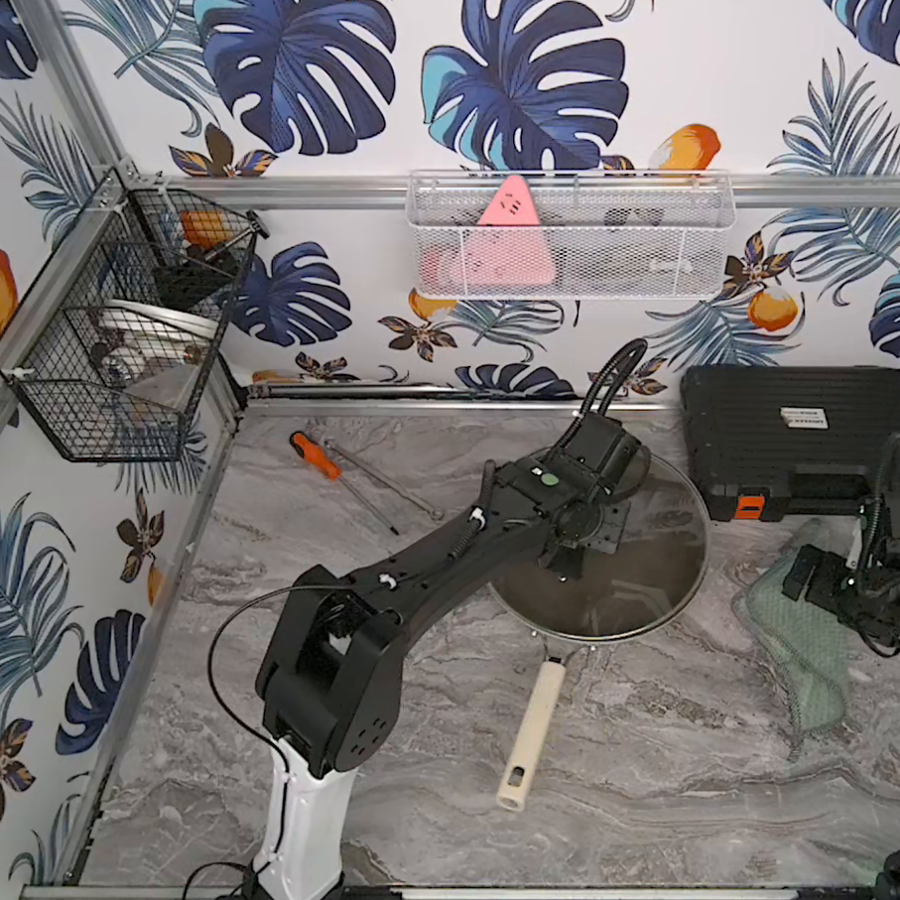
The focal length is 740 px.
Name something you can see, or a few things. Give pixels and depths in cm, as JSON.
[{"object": "green waffle cloth checkered trim", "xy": [809, 646], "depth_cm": 94.4}, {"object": "pink triangular item", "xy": [507, 243], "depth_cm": 93.2}, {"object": "orange handled screwdriver", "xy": [301, 443], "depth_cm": 116.2}, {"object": "black plastic tool case", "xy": [781, 440], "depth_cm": 111.3}, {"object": "black wire basket", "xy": [110, 352], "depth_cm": 85.9}]
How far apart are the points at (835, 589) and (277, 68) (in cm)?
87.0
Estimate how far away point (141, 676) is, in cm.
98.1
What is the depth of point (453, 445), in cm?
116.8
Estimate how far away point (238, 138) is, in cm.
91.3
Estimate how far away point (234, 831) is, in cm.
82.6
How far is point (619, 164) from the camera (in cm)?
93.5
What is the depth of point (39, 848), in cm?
81.6
